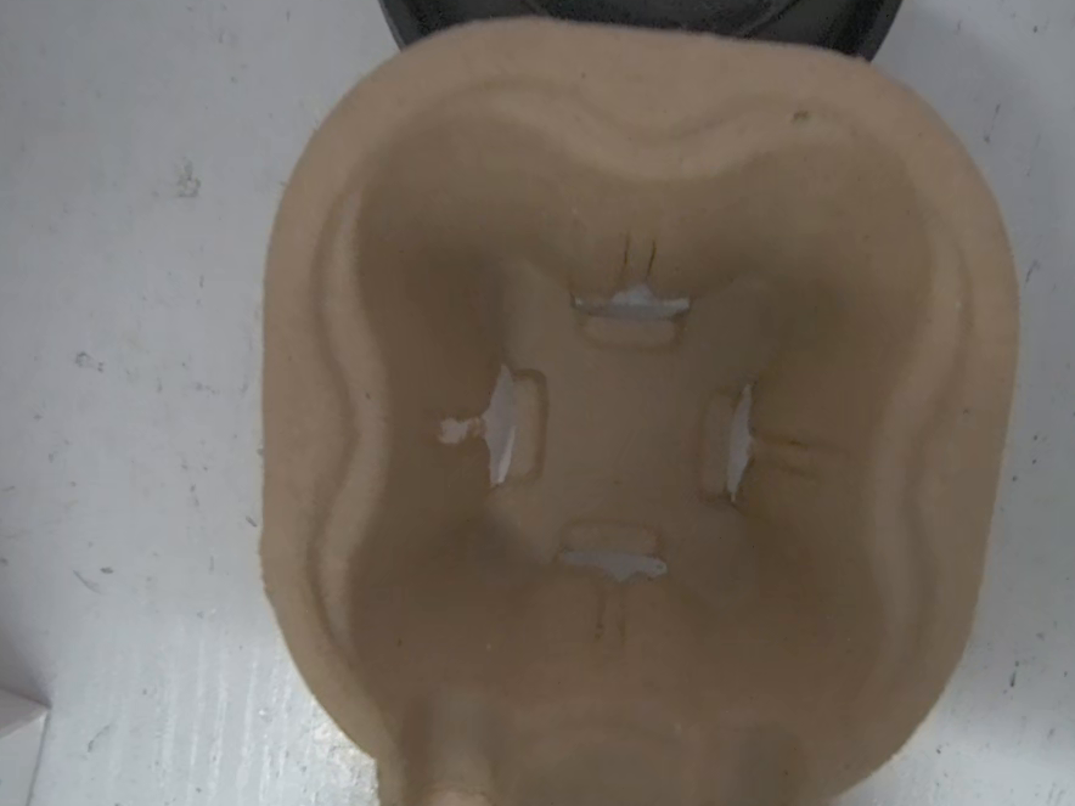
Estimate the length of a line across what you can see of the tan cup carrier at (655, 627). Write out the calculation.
Actual size ≈ 9.5 cm
Edges: (276, 620), (969, 633)
Apparent size = √((969 − 276)² + (633 − 620)²) = 693 px
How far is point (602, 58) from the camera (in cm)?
9.9
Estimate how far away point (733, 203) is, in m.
0.112
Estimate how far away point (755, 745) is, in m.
0.116
